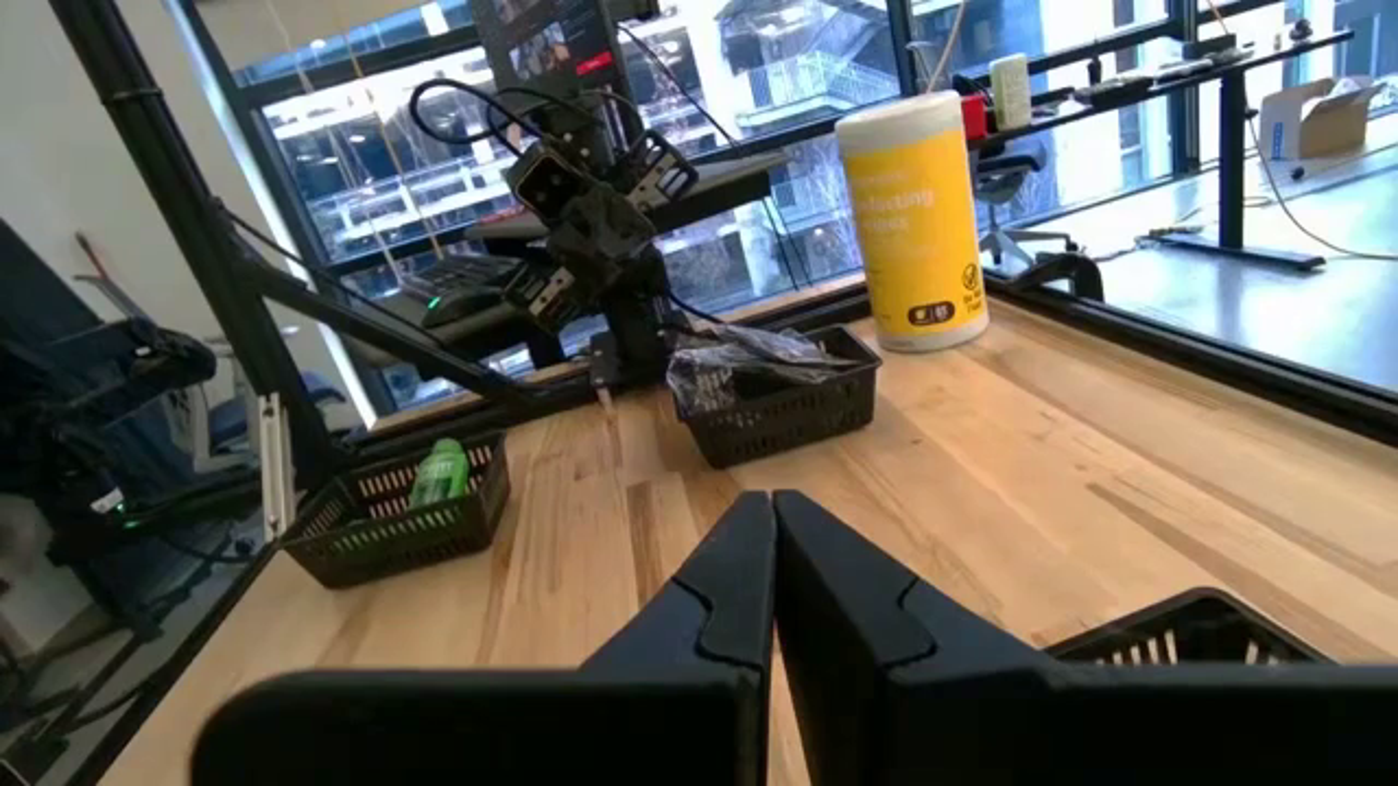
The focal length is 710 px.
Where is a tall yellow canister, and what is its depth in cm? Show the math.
Position in the image: (901, 138)
Endpoints: (895, 105), (944, 345)
Apparent size = √((944 − 895)² + (345 − 105)²) = 245 px
Actual size ≈ 21.0 cm
Distance = focal length × actual size ÷ apparent size = 710 × 21.0 ÷ 245 = 60.9 cm
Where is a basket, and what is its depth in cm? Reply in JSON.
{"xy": [361, 538], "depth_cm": 50.4}
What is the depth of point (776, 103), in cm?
367.0
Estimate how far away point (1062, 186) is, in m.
3.778
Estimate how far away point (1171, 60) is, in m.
2.490
